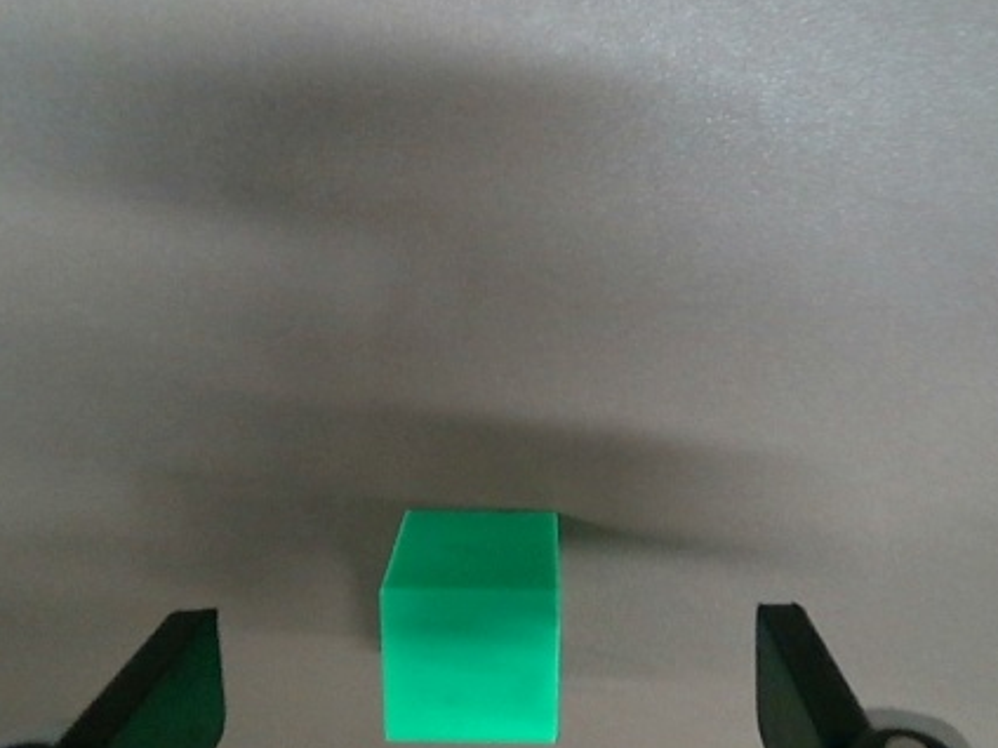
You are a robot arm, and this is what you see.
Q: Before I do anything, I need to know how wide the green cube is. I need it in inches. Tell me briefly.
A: 1.4 inches
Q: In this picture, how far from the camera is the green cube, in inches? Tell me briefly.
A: Depth: 7.1 inches.
